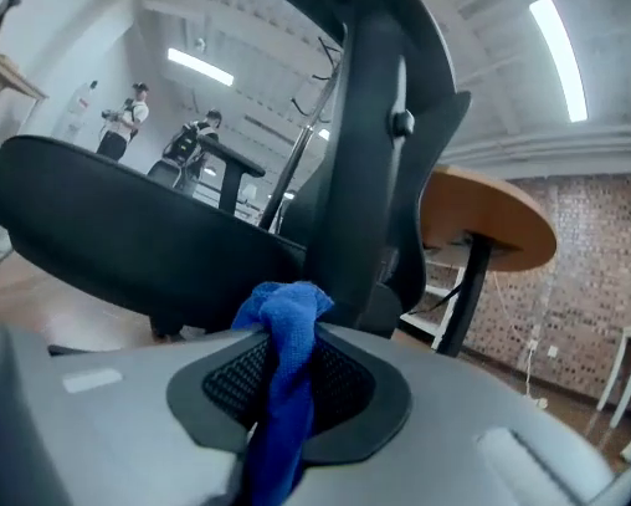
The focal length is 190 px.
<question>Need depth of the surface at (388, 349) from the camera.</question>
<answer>approximately 0.075 m</answer>
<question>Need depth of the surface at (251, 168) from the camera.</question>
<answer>approximately 0.543 m</answer>
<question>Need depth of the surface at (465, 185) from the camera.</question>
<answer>approximately 0.347 m</answer>
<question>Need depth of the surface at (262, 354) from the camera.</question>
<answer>approximately 0.087 m</answer>
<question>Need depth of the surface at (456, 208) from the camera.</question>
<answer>approximately 0.447 m</answer>
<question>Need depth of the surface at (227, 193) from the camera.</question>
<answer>approximately 0.549 m</answer>
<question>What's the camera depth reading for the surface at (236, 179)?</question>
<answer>approximately 0.544 m</answer>
